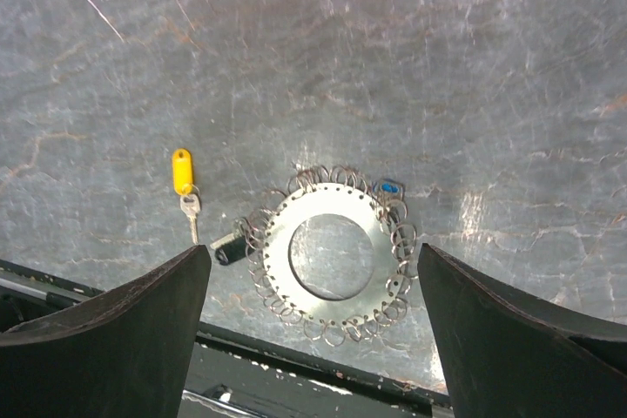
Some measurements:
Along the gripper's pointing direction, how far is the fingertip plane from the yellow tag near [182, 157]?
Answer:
Ignoring sideways offset, the yellow tag near [182, 157] is ahead of the fingertips along the tool axis by 21.2 centimeters.
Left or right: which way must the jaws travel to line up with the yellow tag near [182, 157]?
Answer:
To grasp the yellow tag near [182, 157], the jaws have to slide left.
